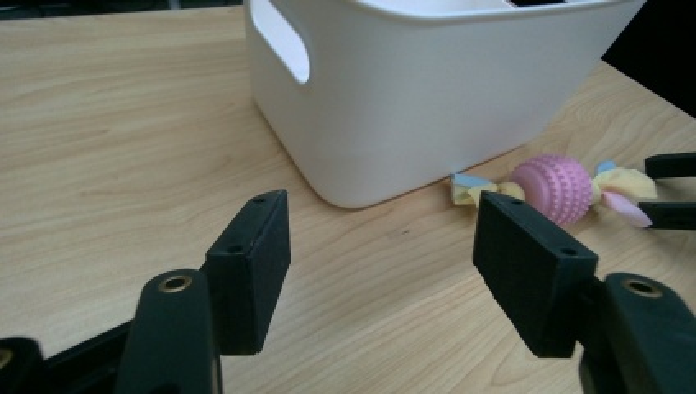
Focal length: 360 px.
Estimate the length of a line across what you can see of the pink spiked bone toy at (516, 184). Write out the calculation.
Actual size ≈ 14.0 cm
Endpoints: (450, 176), (631, 198)
Size in pixels = √((631 - 450)² + (198 - 176)²) = 182 px
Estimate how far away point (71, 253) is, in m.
0.206
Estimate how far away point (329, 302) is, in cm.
21.7
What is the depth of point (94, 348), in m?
0.061
